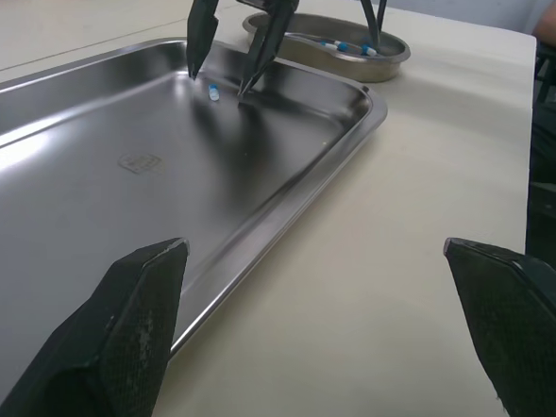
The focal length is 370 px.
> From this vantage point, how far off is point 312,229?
0.183 m.
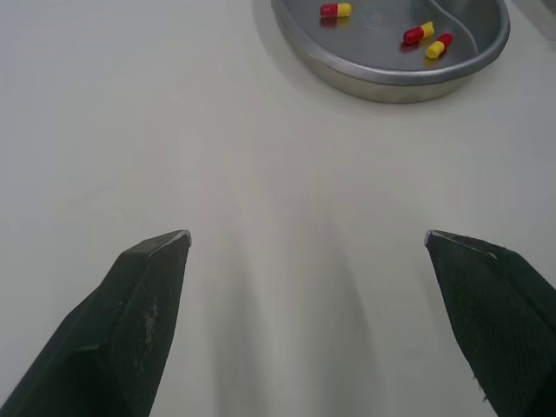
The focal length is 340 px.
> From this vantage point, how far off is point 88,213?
0.154 m.
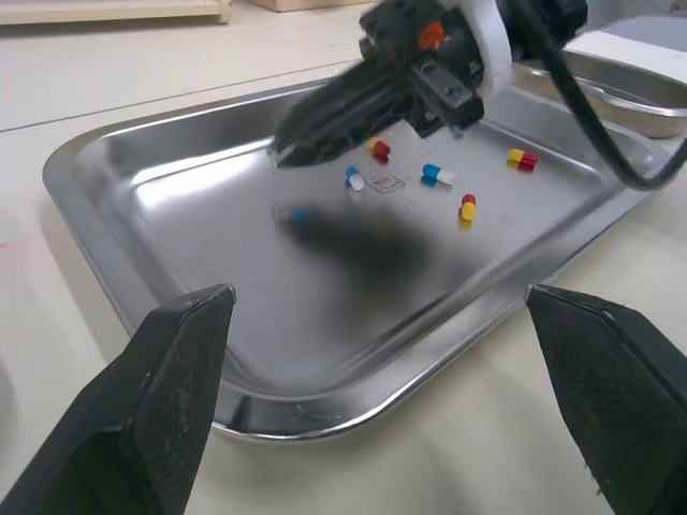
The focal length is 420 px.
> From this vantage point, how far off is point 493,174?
0.263 m.
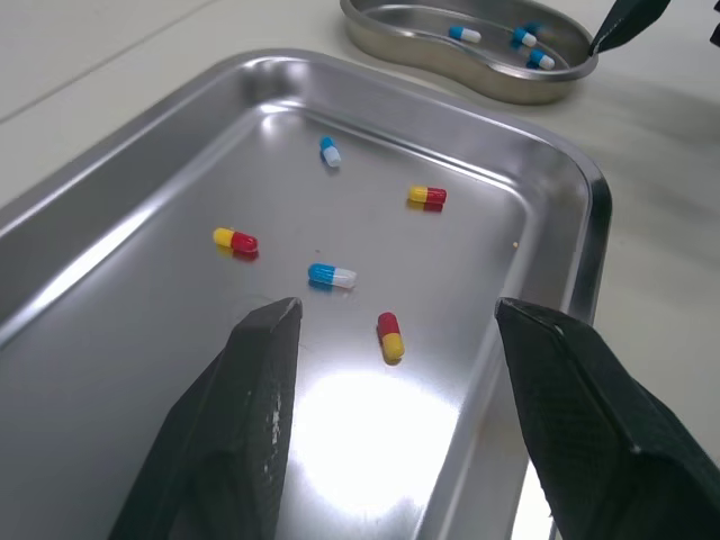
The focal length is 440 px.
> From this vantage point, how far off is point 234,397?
0.064 m.
